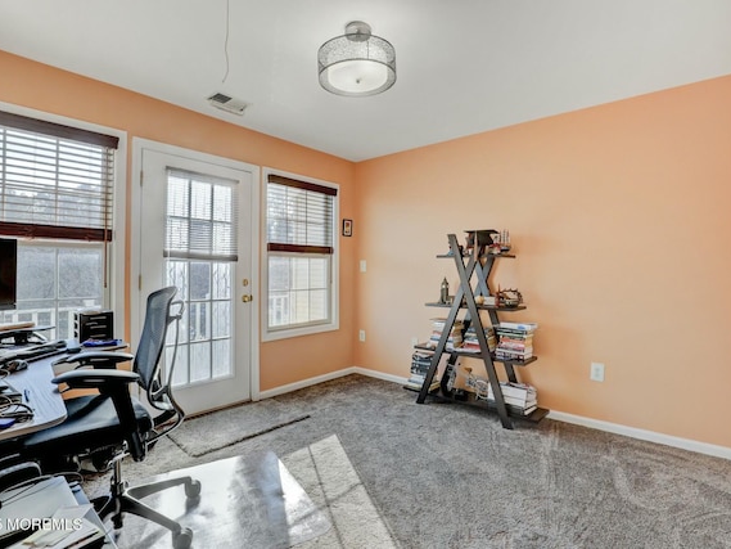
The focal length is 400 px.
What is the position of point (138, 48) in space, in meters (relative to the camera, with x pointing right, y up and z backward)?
(-1.24, 1.23, -2.16)

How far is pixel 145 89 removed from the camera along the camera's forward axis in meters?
2.63

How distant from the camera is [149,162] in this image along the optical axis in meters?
2.73

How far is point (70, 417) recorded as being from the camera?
157 centimetres

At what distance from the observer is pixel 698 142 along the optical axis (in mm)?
2456

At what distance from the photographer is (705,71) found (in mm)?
2341

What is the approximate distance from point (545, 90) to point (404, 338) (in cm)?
240

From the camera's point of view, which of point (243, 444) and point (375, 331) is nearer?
point (243, 444)

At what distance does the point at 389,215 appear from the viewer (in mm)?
4039

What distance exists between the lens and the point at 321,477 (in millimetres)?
2137

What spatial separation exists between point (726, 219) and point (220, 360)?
11.7 feet

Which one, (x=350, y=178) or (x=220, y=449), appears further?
(x=350, y=178)

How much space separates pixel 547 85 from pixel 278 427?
2907mm

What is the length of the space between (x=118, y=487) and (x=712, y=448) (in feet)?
10.6

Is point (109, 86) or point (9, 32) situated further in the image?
point (109, 86)

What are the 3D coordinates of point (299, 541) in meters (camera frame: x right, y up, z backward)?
(-0.27, -1.10, -1.64)

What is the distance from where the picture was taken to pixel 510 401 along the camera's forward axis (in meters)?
2.93

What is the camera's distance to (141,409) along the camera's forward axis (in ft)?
5.49

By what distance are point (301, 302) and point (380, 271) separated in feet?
2.90

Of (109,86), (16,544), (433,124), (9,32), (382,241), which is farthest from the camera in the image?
(382,241)

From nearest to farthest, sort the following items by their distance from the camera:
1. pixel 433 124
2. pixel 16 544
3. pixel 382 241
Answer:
pixel 16 544
pixel 433 124
pixel 382 241

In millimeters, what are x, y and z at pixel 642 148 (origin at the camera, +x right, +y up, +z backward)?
(1851, 840, -2642)

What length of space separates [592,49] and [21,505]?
9.77ft
